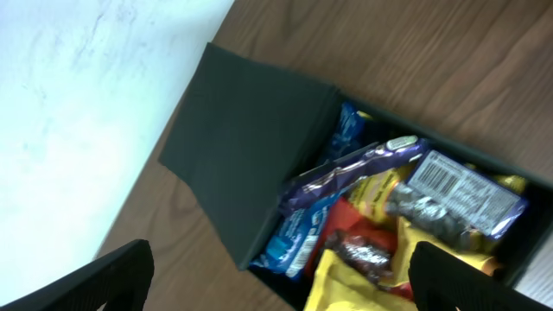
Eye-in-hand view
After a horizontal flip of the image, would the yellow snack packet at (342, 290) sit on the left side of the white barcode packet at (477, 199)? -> no
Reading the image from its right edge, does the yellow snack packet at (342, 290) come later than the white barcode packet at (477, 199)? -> yes
